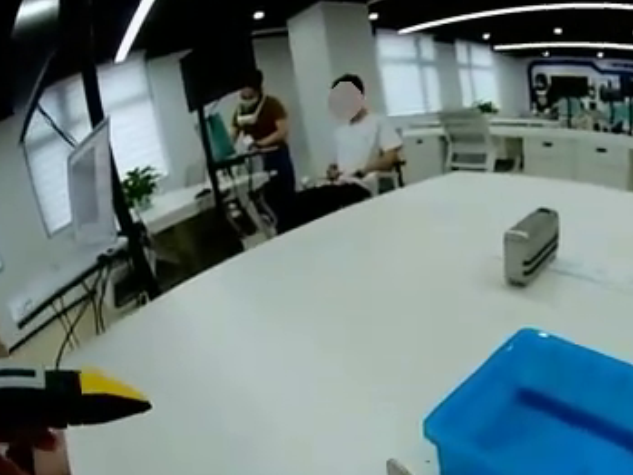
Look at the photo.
For the surface at 632,236 and the surface at 399,425, which is farther from the camera? the surface at 632,236
Compute the depth of the surface at 243,216 in camera coordinates. Report lengths in centimeters. 221.0 centimeters
How far is the surface at 240,198 from where the picture was taken? Report lengths in centimeters. 214.5 centimeters
Please tell me the depth of the surface at 494,434 as seen from the camera. Report lengths in centimeters. 20.9 centimeters
Depth estimate for the surface at 409,111, please. Report lengths in centimeters. 484.4 centimeters
How far away does the surface at 450,332 sit from the point where this was shot? Report lengths in centimeters. 34.0 centimeters
How much distance lies between the surface at 399,425 and the surface at 240,198, point to point? Report lengths in centimeters. 199.4 centimeters
